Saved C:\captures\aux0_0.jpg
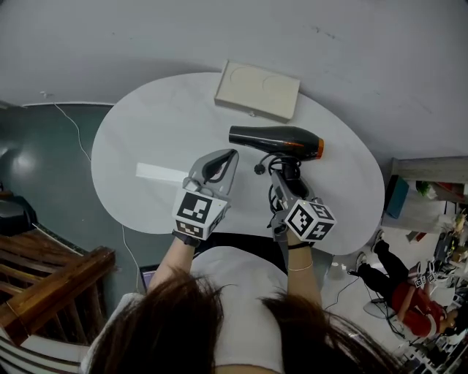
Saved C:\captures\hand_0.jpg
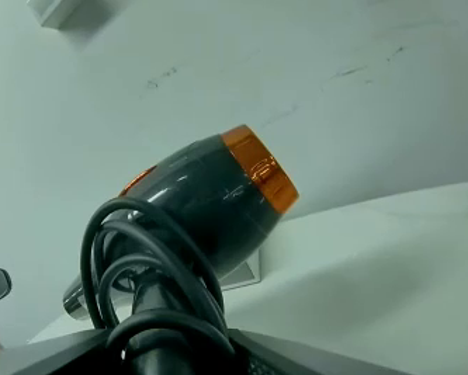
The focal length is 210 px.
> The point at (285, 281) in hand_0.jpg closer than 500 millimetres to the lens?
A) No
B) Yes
B)
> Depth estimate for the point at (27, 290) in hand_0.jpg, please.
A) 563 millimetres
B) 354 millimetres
A)
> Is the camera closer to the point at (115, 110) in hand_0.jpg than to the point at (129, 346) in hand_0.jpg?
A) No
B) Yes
A)
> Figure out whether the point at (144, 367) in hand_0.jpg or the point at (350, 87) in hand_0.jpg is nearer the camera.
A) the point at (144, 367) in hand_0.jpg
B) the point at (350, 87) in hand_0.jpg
A)
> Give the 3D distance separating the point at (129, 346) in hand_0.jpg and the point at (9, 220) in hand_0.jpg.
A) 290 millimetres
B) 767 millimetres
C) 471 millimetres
B)
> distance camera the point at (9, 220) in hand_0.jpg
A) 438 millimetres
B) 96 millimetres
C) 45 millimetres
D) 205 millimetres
A)
